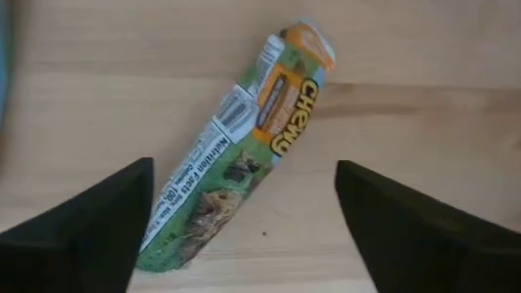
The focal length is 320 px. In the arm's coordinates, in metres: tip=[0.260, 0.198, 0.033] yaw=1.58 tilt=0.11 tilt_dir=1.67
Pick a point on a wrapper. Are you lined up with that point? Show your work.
Wrapper: pixel (255, 127)
Going straight down, the gripper lands at: (237, 137)
Offset right in the image ≈ 0.008 m
Offset up in the image ≈ 0.004 m
Image right, in the arm's axes = (cos(yaw), sin(yaw)) = (cos(1.58), sin(1.58)) = (-0.009, 1.000)
Image up, in the arm's axes = (-sin(yaw), cos(yaw)) = (-1.000, -0.009)
Move = offset right * image right + offset up * image up = 0.008 * (-0.009, 1.000) + 0.004 * (-1.000, -0.009) = (-0.004, 0.008) m
Goal = tip + move = (0.260, 0.198) + (-0.004, 0.008) = (0.256, 0.206) m
Distance to move = sqrt((-0.004)^2 + 0.008^2) = 0.009 m
Lined up (within 0.02 m)? 0.009 < 0.02, so yes
